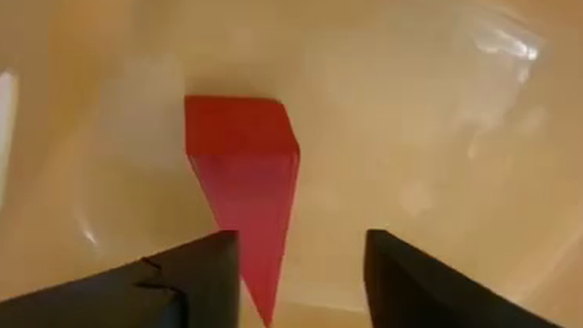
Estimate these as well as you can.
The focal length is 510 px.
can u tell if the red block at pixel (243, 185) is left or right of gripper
left
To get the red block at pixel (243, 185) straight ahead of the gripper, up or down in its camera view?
up
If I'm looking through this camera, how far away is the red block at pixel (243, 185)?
11.8cm
